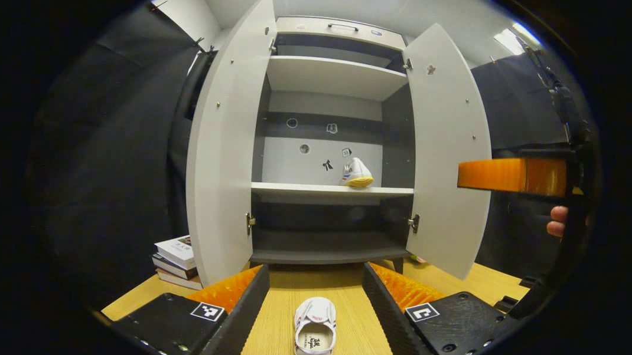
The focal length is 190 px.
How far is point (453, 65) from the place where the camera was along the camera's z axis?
0.955ft

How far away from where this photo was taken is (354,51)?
0.58m

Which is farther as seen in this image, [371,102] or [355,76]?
[371,102]

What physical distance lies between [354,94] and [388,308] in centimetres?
81.9

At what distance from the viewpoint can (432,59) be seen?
1.185 feet

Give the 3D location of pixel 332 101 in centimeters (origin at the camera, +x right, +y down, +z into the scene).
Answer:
(6.9, -37.2, 74.5)

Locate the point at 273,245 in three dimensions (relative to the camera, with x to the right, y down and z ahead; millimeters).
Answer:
(-120, 217, 490)

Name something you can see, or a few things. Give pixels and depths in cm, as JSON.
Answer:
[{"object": "cabinet", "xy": [332, 192], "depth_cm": 48.1}, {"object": "table", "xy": [353, 277], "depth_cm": 50.4}]

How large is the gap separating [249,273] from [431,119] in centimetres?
53.6

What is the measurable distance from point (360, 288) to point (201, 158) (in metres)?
0.53

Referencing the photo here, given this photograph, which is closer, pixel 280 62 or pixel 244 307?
pixel 244 307

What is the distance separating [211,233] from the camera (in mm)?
229

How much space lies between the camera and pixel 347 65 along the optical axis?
1.679 ft

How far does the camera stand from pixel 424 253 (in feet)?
1.29

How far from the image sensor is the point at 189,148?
19.2 cm

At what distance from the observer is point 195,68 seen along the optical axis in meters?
0.79

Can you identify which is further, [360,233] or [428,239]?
[360,233]

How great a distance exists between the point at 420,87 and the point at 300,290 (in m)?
0.76
